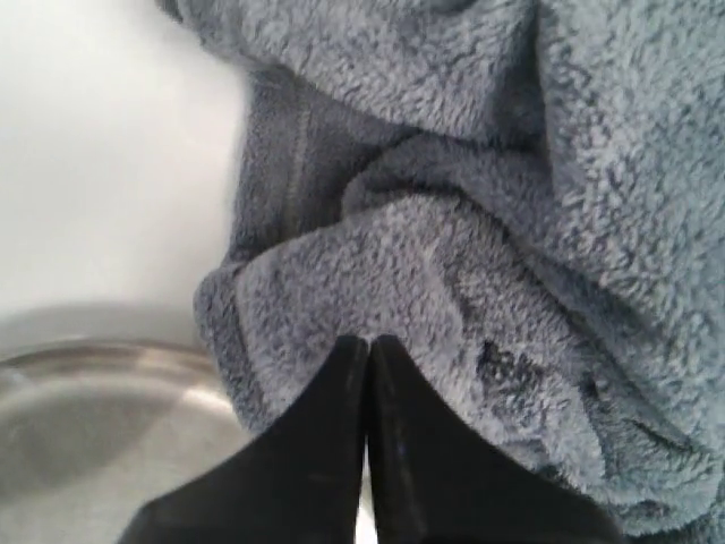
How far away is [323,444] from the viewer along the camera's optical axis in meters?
0.07

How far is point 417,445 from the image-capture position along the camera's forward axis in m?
0.07

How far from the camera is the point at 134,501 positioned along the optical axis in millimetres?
220

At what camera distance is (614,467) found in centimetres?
17.3

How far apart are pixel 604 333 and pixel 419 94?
3.14 inches

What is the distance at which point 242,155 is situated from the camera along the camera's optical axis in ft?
0.71

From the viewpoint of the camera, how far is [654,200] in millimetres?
124

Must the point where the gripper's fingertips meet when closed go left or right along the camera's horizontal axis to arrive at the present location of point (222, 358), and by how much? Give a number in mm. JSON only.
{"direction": "left", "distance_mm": 44}

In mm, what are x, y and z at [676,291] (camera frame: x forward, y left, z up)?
(125, -70, -9)

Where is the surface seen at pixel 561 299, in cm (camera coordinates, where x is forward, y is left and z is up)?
(15.6, -5.6, -1.4)

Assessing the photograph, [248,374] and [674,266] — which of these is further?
[248,374]

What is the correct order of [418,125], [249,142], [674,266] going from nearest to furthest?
[674,266]
[418,125]
[249,142]

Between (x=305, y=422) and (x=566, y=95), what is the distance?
0.09 meters

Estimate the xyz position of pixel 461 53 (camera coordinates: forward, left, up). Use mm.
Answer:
(135, -24, 47)

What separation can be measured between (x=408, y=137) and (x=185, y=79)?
0.09m

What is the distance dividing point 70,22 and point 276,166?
0.325 ft

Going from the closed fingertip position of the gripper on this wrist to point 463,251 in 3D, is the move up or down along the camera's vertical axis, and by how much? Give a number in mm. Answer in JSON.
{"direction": "up", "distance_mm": 33}

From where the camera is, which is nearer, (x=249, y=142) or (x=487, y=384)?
(x=487, y=384)

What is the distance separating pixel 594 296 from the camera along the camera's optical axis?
0.477 feet

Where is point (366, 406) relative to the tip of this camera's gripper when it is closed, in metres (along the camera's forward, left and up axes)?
(-0.021, 0.001, 0.006)

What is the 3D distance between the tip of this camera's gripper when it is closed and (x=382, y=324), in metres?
0.03

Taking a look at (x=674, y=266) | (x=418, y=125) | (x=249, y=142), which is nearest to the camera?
(x=674, y=266)

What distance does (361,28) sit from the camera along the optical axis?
0.487ft

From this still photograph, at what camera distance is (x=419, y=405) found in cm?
8.6

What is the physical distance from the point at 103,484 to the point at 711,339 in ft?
0.71

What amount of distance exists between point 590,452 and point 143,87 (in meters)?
0.20
